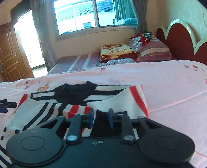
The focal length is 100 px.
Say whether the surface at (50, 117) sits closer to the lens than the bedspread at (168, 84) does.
yes
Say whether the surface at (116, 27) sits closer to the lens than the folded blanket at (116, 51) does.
no
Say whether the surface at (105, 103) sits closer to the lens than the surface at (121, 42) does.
yes
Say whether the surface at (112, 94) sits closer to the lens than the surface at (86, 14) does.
yes
